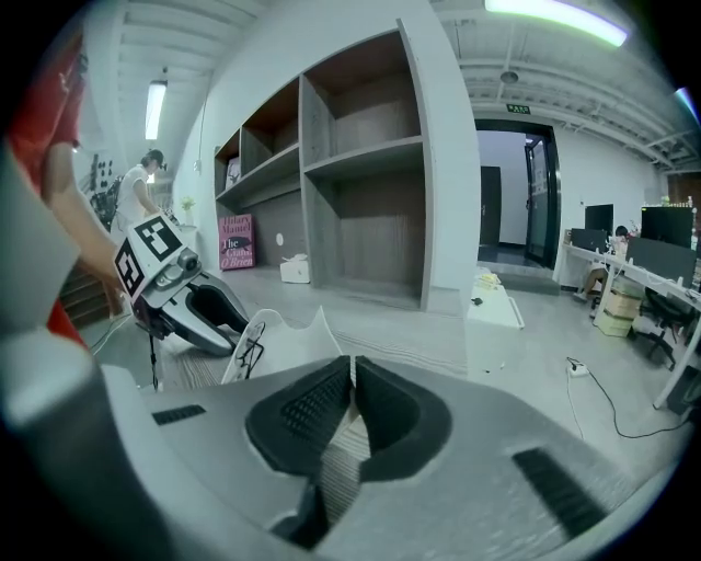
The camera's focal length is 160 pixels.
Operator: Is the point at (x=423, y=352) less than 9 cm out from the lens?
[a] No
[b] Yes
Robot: a
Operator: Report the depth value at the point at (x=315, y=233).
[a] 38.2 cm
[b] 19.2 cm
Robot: a
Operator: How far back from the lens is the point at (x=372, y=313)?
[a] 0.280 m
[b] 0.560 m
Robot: a
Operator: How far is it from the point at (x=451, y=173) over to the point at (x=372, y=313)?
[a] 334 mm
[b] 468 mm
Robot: a
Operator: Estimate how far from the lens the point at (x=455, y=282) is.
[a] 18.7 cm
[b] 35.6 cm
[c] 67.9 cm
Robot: b
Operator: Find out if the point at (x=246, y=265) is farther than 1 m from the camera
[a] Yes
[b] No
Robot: b
